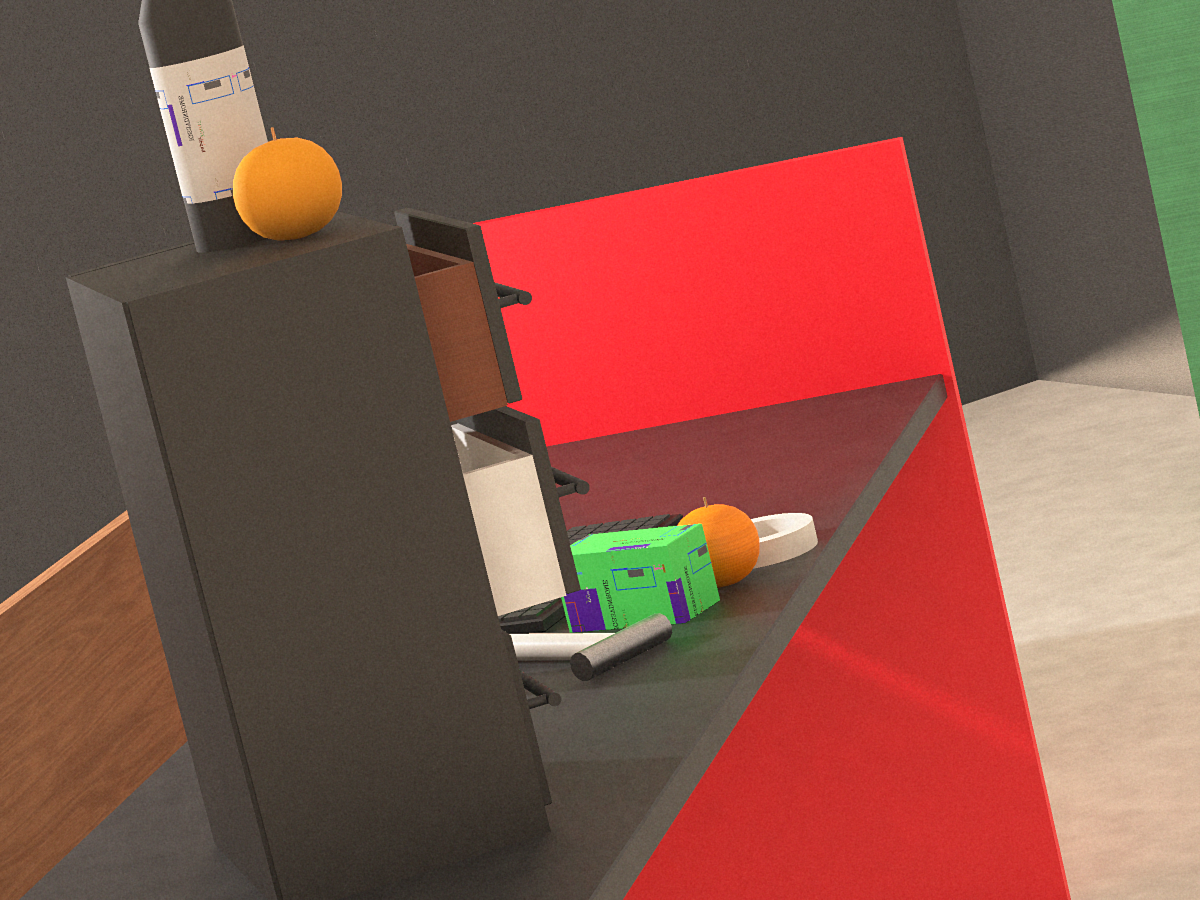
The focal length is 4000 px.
Looking at the box at (640, 578) and the surface at (209, 711), the camera sits closer to the surface at (209, 711).
In this image, the depth of the surface at (187, 533) is roughly 3.00 m.
In this photo, of the surface at (1041, 189) and the surface at (173, 727), the one closer to the camera is the surface at (173, 727).
Measured from the camera, the surface at (762, 189) is 4.56 m away.
The distance between the lens and the surface at (471, 279) is 3.07 m.
